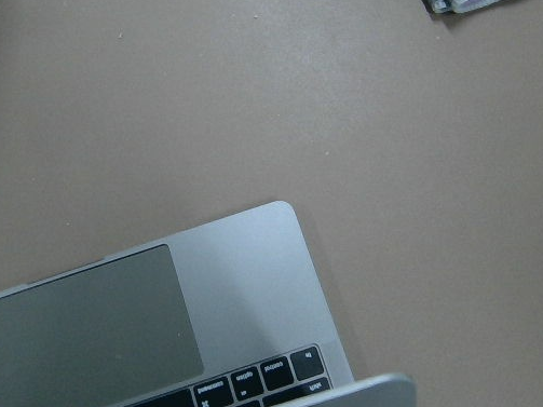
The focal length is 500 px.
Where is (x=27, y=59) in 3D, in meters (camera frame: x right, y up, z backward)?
(-0.178, 0.105, -0.358)

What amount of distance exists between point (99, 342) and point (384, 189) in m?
0.21

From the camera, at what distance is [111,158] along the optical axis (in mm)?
341

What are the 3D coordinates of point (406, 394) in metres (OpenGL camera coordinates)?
(0.039, -0.056, -0.147)

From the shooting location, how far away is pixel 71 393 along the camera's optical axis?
0.30m

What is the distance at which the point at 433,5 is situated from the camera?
356mm

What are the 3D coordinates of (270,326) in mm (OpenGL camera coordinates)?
(-1, -76, -306)

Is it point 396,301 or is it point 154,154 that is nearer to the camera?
point 396,301

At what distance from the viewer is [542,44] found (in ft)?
1.17

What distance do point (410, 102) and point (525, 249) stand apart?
0.396ft

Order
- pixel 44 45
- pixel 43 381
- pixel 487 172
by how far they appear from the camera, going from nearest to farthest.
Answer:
pixel 43 381 < pixel 487 172 < pixel 44 45

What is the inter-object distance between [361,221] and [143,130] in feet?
0.53

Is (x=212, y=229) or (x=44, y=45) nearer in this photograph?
(x=212, y=229)

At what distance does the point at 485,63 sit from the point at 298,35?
13.0 centimetres

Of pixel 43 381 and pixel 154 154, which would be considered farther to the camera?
pixel 154 154

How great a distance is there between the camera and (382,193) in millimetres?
333

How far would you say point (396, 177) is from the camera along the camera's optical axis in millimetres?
335

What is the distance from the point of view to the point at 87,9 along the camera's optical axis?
1.204 feet

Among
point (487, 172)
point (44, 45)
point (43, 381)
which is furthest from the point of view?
point (44, 45)

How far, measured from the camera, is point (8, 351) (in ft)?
1.00

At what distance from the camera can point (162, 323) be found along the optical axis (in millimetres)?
307

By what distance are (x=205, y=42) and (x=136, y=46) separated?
5.0 centimetres

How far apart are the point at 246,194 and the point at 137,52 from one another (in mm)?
133
